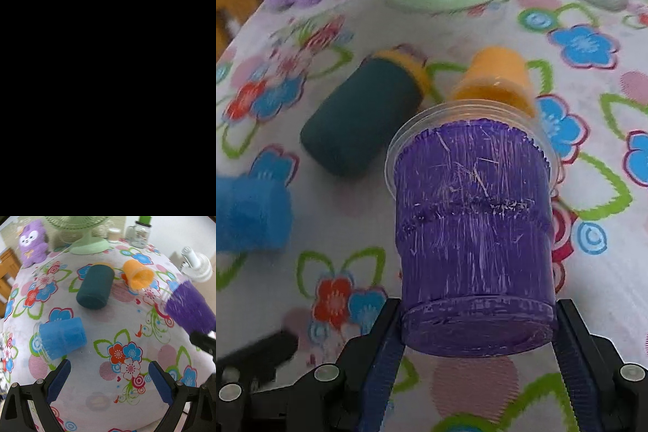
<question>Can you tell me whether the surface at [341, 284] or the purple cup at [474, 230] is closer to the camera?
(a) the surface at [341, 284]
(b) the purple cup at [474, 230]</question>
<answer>(b) the purple cup at [474, 230]</answer>
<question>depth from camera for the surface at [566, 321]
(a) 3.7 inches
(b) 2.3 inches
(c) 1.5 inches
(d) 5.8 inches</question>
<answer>(a) 3.7 inches</answer>
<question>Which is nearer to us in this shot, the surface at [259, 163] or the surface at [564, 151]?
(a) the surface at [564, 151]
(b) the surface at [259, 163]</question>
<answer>(a) the surface at [564, 151]</answer>
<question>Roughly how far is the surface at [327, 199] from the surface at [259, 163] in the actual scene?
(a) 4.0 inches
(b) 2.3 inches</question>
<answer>(a) 4.0 inches</answer>
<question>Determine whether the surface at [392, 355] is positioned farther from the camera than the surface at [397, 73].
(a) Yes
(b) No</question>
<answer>(b) No</answer>
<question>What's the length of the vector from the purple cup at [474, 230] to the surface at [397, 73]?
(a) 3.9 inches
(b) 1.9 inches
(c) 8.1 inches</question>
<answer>(c) 8.1 inches</answer>
